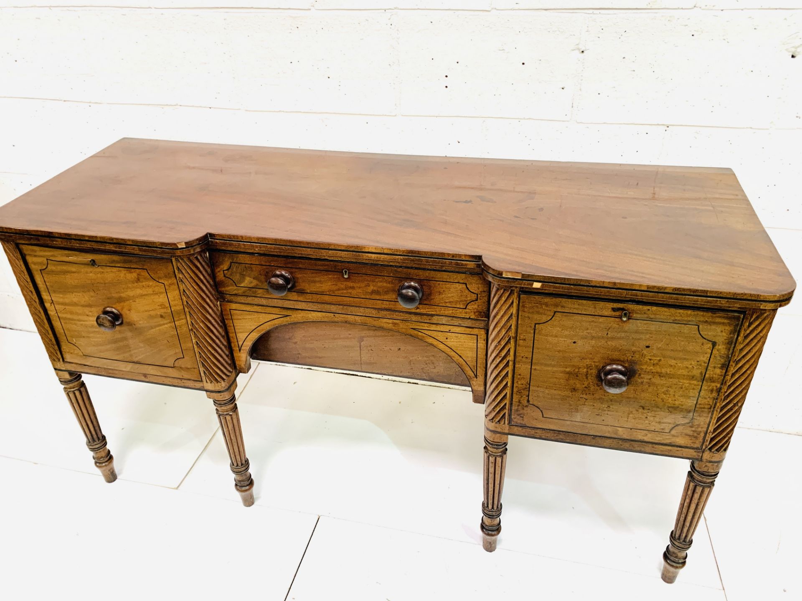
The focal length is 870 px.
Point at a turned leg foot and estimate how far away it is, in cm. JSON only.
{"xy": [493, 488], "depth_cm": 244.5}
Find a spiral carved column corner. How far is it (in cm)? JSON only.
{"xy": [501, 354], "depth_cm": 215.8}
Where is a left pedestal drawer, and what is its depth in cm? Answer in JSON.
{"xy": [115, 311], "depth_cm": 234.8}
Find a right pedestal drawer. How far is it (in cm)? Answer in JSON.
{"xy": [619, 369], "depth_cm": 208.4}
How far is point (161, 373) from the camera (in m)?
2.457
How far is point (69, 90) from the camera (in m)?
2.977
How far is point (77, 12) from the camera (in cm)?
281.6
